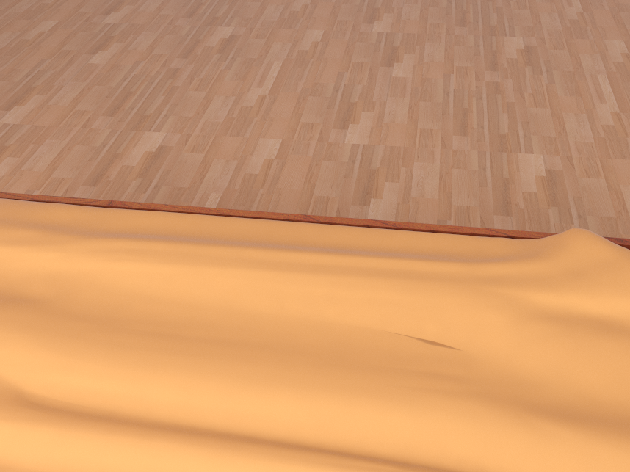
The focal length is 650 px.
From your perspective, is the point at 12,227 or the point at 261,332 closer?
the point at 261,332

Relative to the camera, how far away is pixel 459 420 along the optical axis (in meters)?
0.82

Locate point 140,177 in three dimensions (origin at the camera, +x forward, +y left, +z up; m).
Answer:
(1.86, 0.49, 0.17)

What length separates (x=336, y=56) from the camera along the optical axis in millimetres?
2402

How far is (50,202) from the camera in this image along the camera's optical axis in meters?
1.27

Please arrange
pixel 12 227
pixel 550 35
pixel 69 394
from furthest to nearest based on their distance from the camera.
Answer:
pixel 550 35 > pixel 12 227 > pixel 69 394

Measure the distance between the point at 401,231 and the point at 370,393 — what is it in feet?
1.25

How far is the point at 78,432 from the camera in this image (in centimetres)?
83

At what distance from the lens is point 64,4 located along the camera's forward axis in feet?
9.54

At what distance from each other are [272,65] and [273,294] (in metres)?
1.52

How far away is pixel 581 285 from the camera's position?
100 centimetres

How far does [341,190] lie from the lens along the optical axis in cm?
177

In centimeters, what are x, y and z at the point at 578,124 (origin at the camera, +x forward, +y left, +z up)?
(198, -81, 34)

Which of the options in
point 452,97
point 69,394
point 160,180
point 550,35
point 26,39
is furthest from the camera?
point 26,39

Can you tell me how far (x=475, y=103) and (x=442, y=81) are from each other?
0.59 ft

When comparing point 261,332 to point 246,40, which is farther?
point 246,40

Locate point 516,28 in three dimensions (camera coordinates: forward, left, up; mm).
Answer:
(2526, -787, 808)

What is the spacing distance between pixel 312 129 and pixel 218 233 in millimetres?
925

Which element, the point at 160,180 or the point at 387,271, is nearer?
the point at 387,271

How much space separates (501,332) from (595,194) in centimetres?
93

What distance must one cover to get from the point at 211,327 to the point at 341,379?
22 cm

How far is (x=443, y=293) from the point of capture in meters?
1.00

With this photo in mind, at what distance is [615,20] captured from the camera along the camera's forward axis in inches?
100
